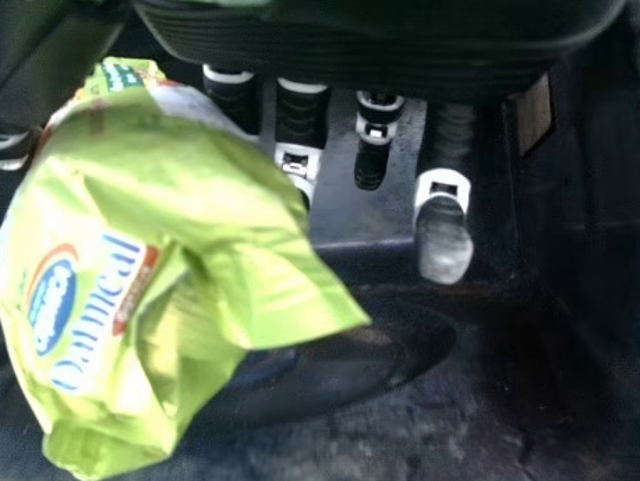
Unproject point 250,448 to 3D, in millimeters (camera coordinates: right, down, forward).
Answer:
(-16, 48, 112)

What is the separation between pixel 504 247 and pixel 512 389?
20.5 centimetres

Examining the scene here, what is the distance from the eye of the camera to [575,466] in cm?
8.3

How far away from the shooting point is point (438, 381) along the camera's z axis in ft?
0.489

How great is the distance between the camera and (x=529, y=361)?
151 mm

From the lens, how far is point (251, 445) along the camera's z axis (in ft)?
0.374

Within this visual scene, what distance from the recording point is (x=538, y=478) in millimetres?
82

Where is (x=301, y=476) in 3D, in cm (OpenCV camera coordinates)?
(-0.4, 4.8, 9.8)

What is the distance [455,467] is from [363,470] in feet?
0.060

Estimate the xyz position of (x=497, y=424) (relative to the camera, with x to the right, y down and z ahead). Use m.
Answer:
(0.040, 0.043, 0.110)

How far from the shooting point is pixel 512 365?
0.149m

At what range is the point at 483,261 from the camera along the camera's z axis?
13.03 inches

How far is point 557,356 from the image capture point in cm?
14.2

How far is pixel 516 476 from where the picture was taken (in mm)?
85
